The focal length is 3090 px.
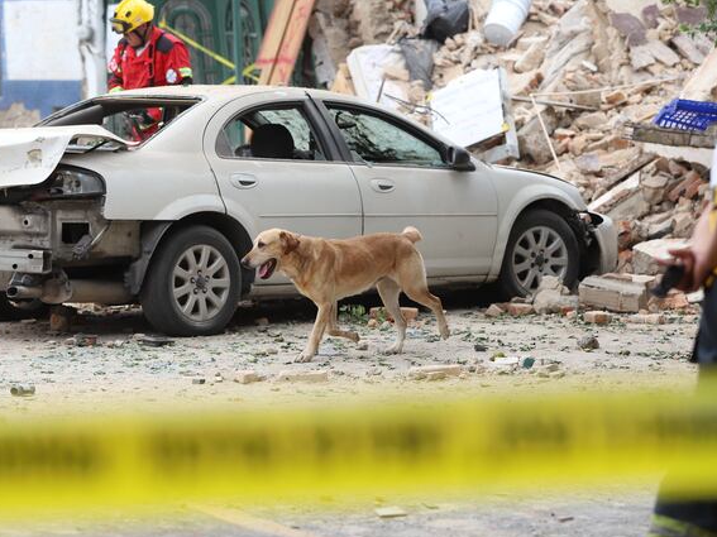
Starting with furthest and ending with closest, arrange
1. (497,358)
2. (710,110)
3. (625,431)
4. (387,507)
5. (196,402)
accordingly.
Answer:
(710,110) > (497,358) > (196,402) > (387,507) > (625,431)

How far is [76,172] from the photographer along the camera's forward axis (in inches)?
729

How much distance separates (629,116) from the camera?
32755mm

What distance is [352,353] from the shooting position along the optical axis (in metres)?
18.9

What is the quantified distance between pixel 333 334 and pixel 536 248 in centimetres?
437

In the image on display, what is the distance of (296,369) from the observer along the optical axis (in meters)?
17.4

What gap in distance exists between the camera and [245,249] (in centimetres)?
1984

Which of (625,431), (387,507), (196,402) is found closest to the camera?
(625,431)

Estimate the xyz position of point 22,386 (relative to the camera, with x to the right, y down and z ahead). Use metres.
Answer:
(-1.76, 0.62, 16.17)

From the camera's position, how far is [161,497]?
265 inches

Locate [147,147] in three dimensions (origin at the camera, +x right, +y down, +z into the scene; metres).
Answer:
(-1.32, -0.76, 19.32)

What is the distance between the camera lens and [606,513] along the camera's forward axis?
427 inches

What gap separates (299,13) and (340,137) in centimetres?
2082

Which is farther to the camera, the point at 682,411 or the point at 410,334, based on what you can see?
the point at 410,334

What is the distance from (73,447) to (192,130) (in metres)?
12.9

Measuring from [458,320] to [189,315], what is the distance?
3.06 m

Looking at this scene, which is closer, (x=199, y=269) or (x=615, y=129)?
(x=199, y=269)

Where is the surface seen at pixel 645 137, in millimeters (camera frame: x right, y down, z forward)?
(2510, -1150, 27096)

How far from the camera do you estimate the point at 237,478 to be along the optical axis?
6851 millimetres

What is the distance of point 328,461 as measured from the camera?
7013mm

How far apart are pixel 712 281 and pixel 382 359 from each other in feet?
35.9

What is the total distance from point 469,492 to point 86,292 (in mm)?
7961

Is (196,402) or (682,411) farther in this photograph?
(196,402)
